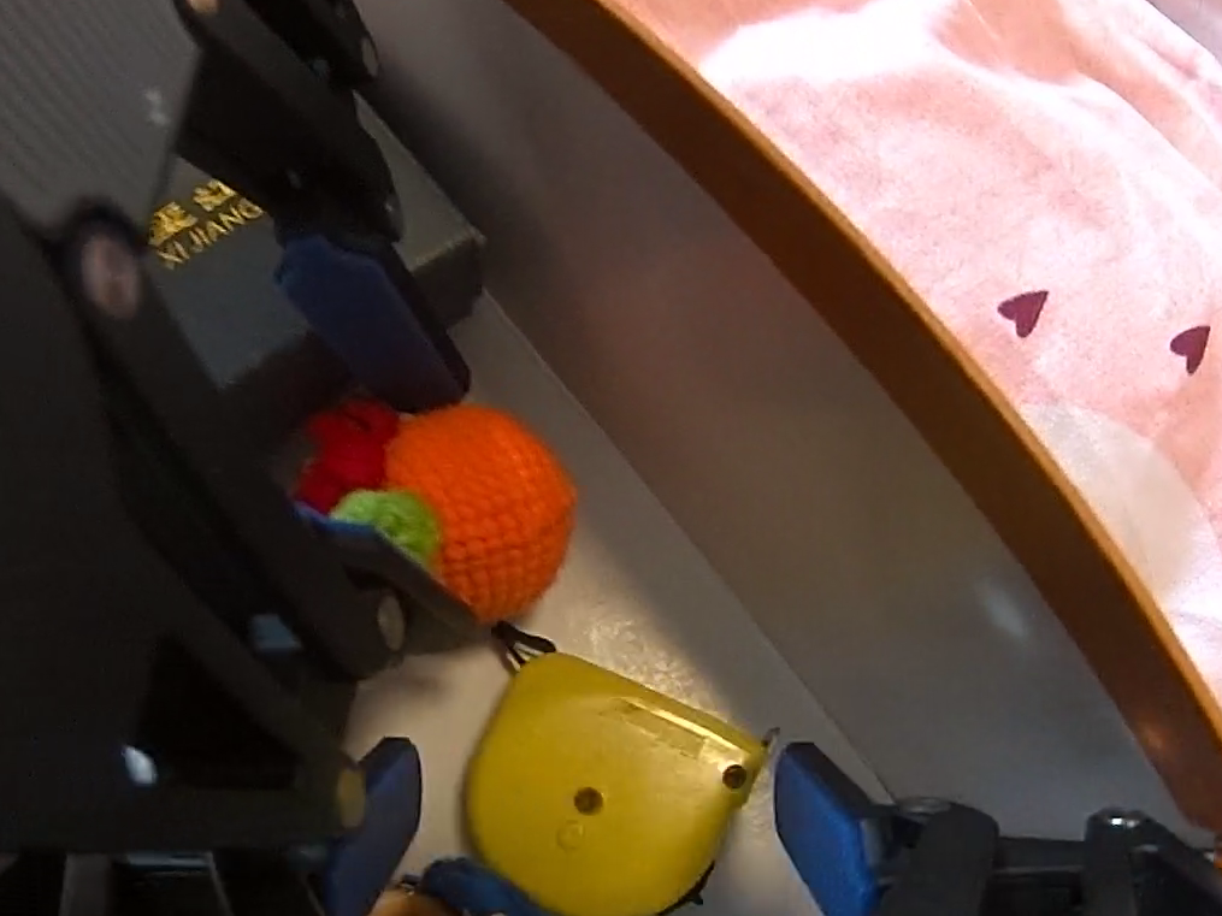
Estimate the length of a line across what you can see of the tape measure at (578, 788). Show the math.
Actual span ≈ 5.3 cm
Endpoints: (478, 738), (719, 858)
Span in the image = sqrt((719 - 478)^2 + (858 - 738)^2) = 269 px
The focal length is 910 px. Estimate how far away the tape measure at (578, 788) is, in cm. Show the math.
Distance = focal length * actual span / span in the image = 910 * 5.3 / 269 = 17.9 cm
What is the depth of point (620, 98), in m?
0.117
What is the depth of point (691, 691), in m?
0.193
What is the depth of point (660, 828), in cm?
16.7
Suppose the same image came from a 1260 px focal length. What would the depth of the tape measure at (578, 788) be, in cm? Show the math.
Distance = focal length * actual span / span in the image = 1260 * 5.3 / 269 = 24.8 cm
